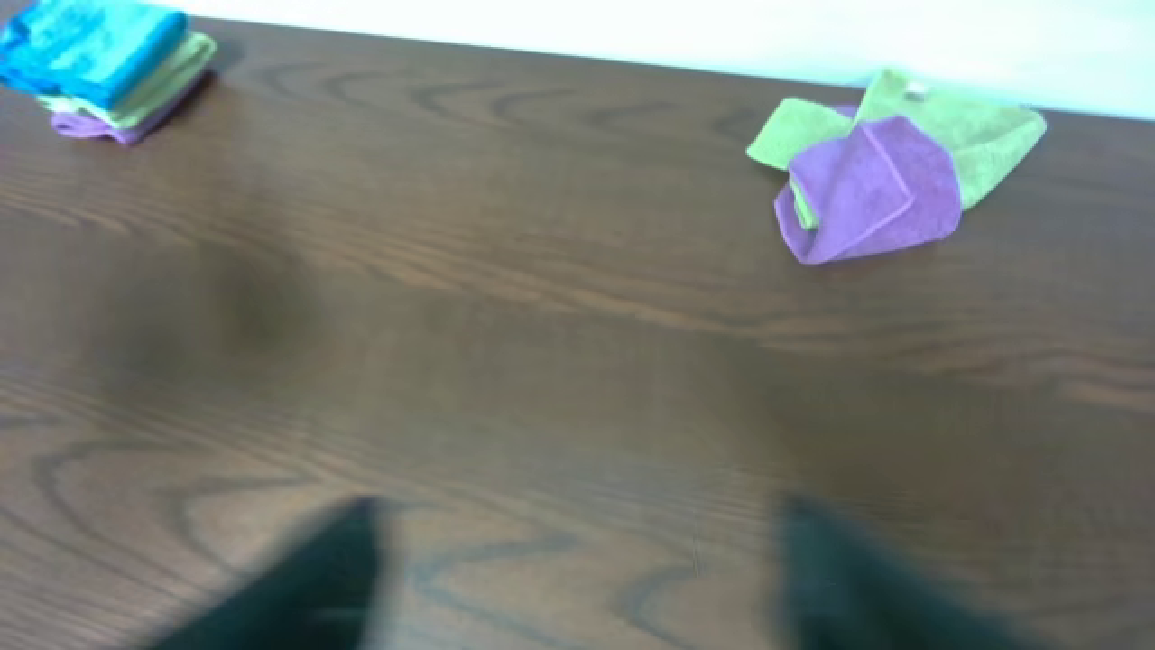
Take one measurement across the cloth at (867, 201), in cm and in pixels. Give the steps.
True size: about 11.3 cm
Edge pixels: (853, 130), (878, 252)
Size in pixels = sqrt((878 - 853)^2 + (252 - 130)^2) = 125 px
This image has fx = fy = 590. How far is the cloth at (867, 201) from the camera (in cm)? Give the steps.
Depth = focal length * true size / size in pixels = 590 * 11.3 / 125 = 53.3 cm
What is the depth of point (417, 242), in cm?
54.2
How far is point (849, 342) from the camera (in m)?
0.471
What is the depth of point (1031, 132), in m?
0.559
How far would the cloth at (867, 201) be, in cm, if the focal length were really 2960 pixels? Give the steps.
Depth = focal length * true size / size in pixels = 2960 * 11.3 / 125 = 267.6 cm
